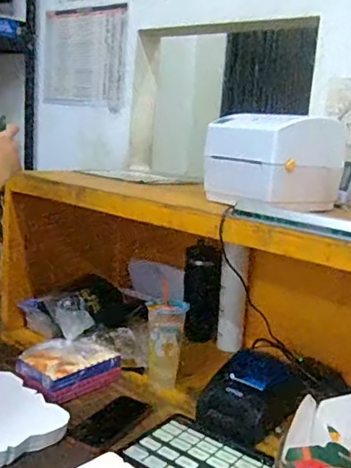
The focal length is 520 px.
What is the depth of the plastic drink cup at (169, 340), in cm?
108.1
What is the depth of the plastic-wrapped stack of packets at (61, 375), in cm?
105.5
